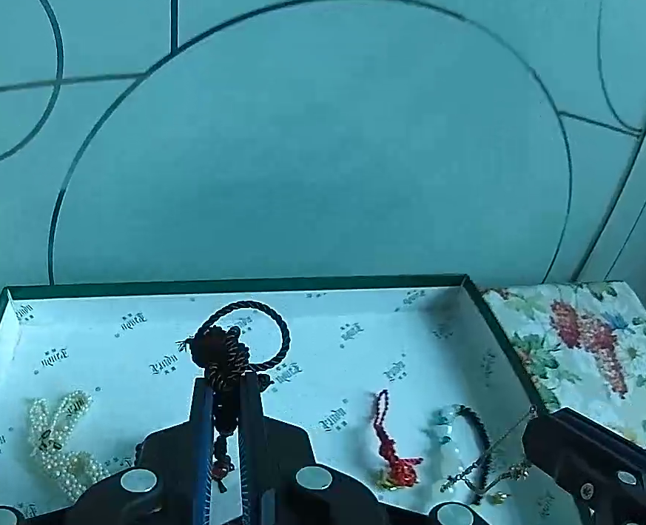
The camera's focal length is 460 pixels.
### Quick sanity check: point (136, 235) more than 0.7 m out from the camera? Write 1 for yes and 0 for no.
0

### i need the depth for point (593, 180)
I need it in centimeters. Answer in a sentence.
The distance from the camera to point (593, 180) is 41.1 cm.

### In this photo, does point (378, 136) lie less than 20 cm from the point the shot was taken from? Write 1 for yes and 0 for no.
0

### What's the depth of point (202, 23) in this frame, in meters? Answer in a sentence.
Measured from the camera, point (202, 23) is 0.234 m away.

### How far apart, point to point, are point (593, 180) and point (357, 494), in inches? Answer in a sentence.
The estimated distance from point (357, 494) to point (593, 180) is 18.1 in.

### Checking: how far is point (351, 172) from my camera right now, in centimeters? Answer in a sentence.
Measured from the camera, point (351, 172) is 32.9 cm away.

